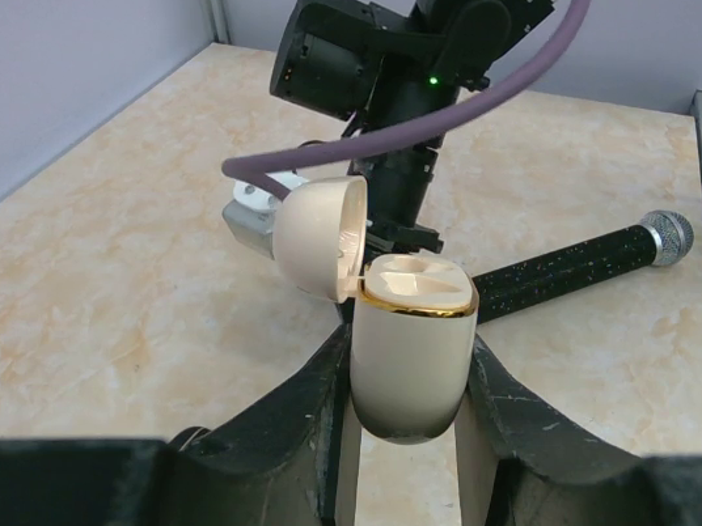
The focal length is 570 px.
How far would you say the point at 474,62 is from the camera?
0.34m

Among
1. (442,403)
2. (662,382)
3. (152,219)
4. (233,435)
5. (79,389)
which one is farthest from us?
(152,219)

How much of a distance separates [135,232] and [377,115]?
0.32 metres

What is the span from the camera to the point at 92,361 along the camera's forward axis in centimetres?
46.6

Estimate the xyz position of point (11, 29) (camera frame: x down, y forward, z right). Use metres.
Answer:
(-0.246, 0.633, -0.356)

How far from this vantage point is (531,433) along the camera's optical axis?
78mm

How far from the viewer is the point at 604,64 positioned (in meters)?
0.76

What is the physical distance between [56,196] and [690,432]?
63.6cm

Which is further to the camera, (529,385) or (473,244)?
(473,244)

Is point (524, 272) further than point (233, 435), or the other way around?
point (524, 272)

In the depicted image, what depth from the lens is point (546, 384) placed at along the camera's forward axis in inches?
16.61

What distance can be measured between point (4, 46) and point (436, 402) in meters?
0.70

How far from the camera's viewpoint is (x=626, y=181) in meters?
0.60

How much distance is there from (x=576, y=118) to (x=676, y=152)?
5.05 inches

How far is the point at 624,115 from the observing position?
0.70 metres

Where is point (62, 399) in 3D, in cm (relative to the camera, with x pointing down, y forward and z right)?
(10.3, 44.3, -21.5)

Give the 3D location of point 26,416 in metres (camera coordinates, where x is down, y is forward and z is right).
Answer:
(0.113, 0.434, -0.235)

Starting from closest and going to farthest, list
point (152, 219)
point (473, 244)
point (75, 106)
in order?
point (473, 244), point (152, 219), point (75, 106)

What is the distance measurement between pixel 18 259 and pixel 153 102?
0.993ft

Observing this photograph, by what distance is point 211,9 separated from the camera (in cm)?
91.7

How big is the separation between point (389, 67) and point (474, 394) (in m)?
0.31

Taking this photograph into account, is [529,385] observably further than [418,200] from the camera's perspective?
Yes

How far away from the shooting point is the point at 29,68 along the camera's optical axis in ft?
2.18
